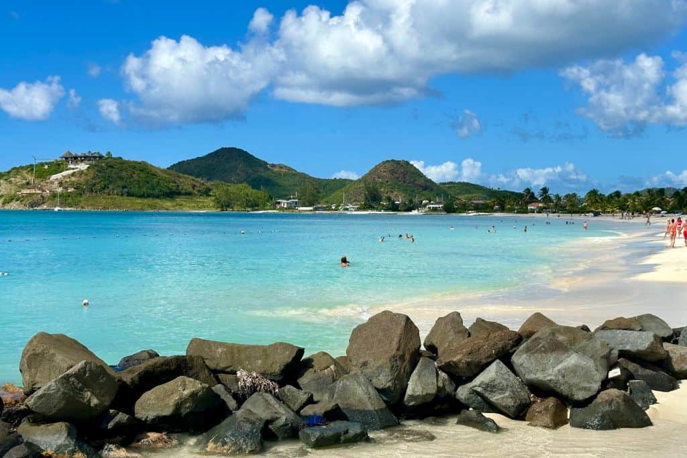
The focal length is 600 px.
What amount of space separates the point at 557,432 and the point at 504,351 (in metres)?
1.49

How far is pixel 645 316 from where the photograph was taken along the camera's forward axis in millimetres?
11438

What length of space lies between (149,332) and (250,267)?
59.2 feet

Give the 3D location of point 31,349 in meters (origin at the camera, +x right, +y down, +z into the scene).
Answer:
(-4.27, 1.65, 8.17)

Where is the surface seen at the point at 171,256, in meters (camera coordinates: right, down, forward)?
(-12.37, 1.98, 42.94)

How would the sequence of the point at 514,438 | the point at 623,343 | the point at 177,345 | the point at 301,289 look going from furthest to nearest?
the point at 301,289
the point at 177,345
the point at 623,343
the point at 514,438

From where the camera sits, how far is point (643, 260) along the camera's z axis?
3347cm

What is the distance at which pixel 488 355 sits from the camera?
29.5ft

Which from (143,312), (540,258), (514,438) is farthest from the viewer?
(540,258)

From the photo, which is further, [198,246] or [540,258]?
[198,246]

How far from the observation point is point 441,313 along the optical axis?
17.8 meters

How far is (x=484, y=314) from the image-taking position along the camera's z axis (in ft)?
57.3

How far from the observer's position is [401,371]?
8.77 metres

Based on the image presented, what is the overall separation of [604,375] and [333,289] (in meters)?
16.1

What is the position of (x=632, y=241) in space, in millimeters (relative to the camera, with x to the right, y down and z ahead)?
(25431, 1122, 52594)

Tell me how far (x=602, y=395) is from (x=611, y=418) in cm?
33

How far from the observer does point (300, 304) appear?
803 inches

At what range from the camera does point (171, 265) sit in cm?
3619

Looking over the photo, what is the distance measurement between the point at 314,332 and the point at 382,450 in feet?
26.4

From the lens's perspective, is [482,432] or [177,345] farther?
[177,345]

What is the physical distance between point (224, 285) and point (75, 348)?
17.1 m

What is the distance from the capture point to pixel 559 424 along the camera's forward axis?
8.22m

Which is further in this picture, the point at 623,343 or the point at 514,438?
the point at 623,343
